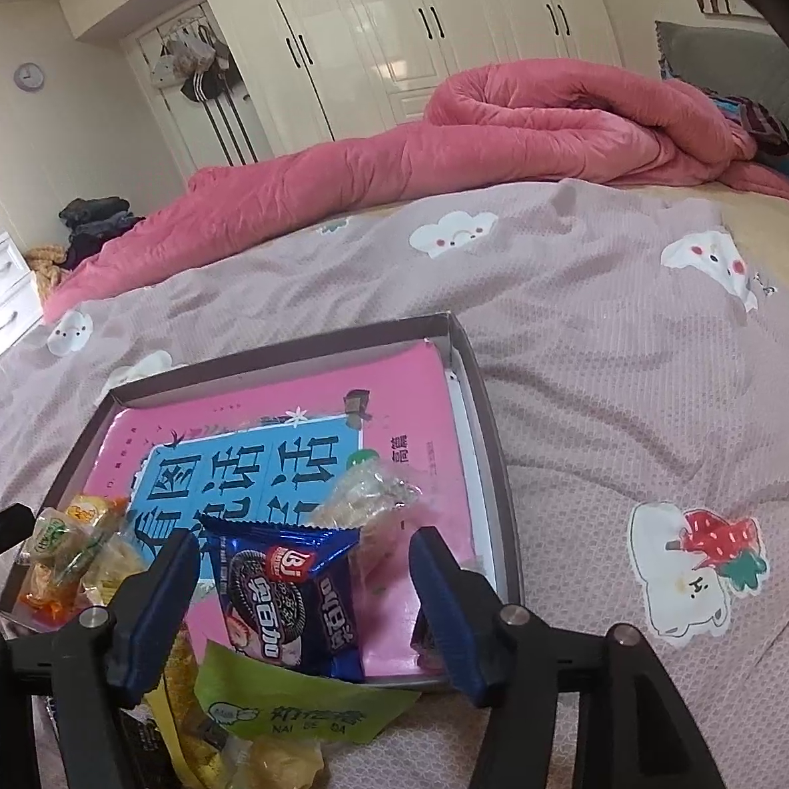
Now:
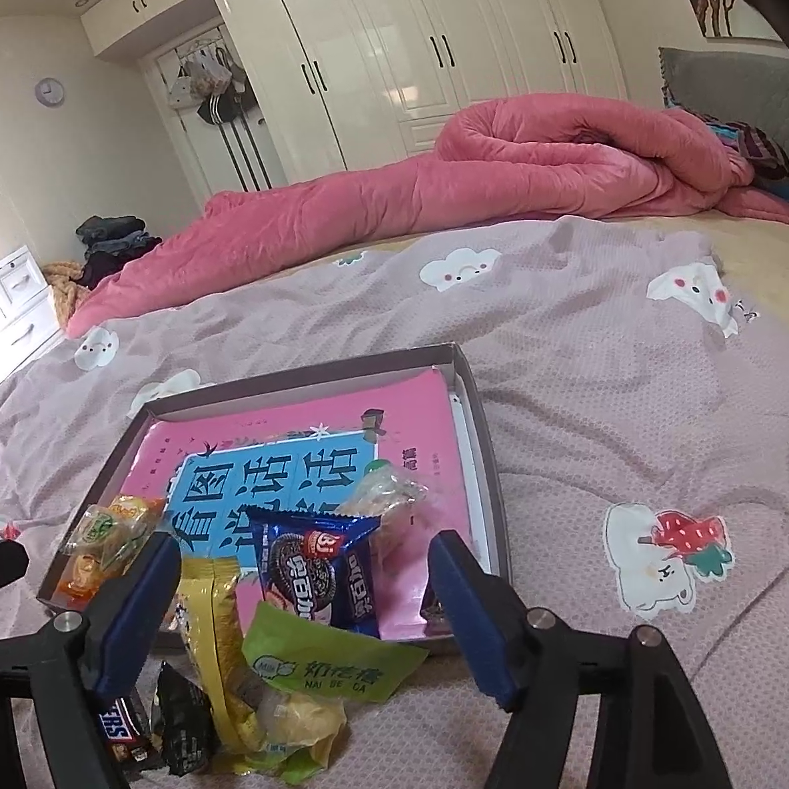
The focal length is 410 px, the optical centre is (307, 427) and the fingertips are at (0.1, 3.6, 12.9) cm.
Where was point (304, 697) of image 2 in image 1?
[270, 744]
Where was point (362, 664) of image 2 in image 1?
[340, 707]
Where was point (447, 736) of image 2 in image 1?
[441, 786]
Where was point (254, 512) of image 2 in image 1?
[209, 522]
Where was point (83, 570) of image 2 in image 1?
[41, 580]
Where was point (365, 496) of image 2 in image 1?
[344, 499]
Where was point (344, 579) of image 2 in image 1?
[316, 608]
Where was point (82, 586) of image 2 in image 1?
[40, 598]
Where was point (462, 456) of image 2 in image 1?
[461, 444]
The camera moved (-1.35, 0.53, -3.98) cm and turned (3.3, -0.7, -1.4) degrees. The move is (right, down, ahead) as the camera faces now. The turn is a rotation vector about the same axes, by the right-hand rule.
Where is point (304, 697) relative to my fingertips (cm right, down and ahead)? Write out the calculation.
Match in image 1: (270, 744)
Lens distortion: too large to triangulate
Depth by eye ≈ 15.0 cm
Right of the camera ≈ -0.1 cm
Down from the camera ≈ 11.7 cm
Offset = (right, down, depth) - fingertips = (-0.1, 11.7, 15.0) - (0.1, 3.6, 12.9) = (-0.2, 8.1, 2.1) cm
Between the fingers? no
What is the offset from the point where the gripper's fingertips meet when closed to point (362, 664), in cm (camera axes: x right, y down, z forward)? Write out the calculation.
Match in image 1: (340, 707)
Lens distortion: too large to triangulate
Depth by eye ≈ 15.7 cm
Right of the camera ≈ 2.4 cm
Down from the camera ≈ 10.4 cm
Offset = (right, down, depth) - fingertips = (2.4, 10.4, 15.7) - (0.1, 3.6, 12.9) = (2.3, 6.8, 2.8) cm
Between the fingers? no
